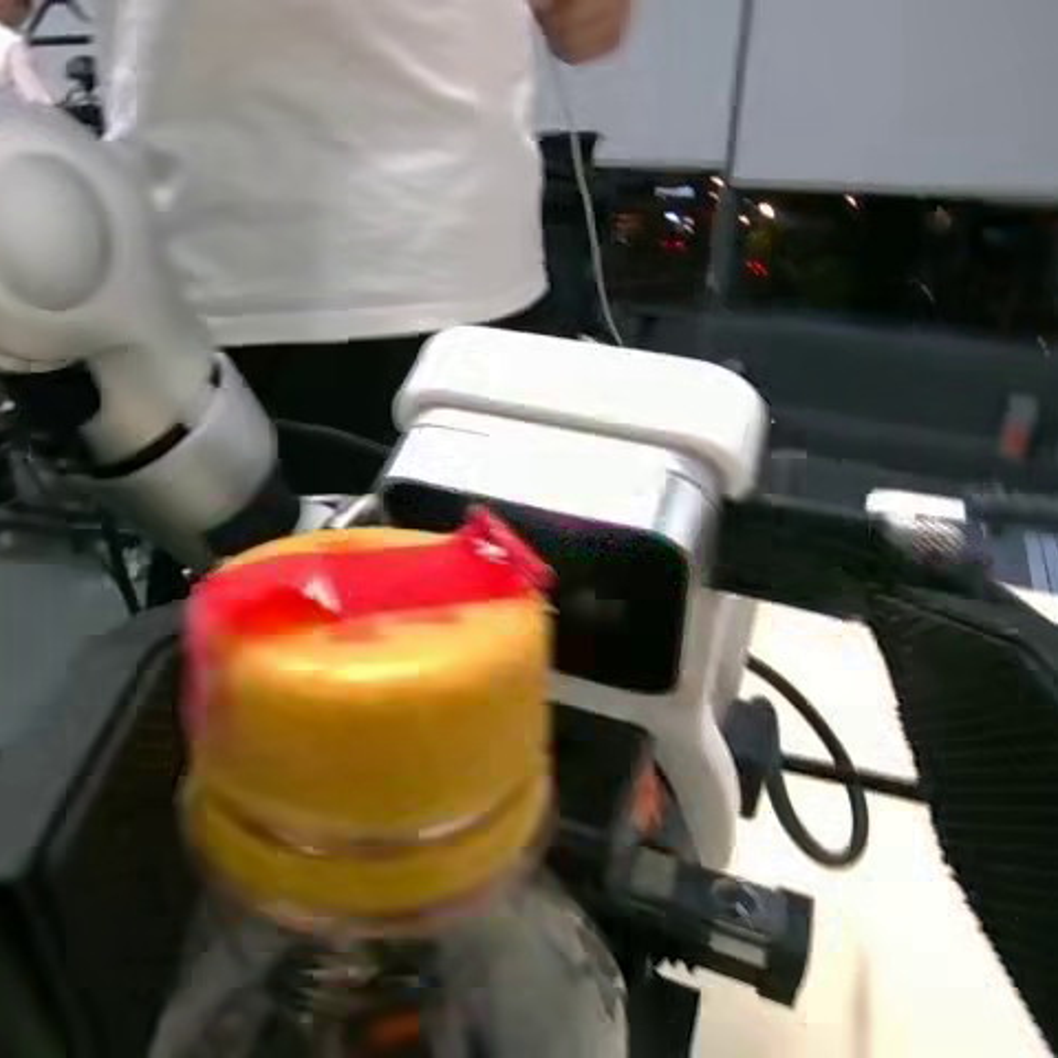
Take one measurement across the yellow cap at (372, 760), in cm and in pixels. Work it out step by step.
Physical size ~ 2.4 cm
Endpoints: (356, 617), (390, 915)
Size in pixels = sqrt((390 - 356)**2 + (915 - 617)**2) = 300 px
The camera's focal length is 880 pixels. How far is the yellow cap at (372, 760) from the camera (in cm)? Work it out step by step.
Distance from the camera = focal length * physical size / size in pixels = 880 * 2.4 / 300 = 7.0 cm
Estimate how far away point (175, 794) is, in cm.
7.1
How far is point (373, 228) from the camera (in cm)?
73.3
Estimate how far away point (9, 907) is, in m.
0.058
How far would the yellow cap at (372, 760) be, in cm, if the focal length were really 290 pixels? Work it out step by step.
Distance from the camera = focal length * physical size / size in pixels = 290 * 2.4 / 300 = 2.3 cm
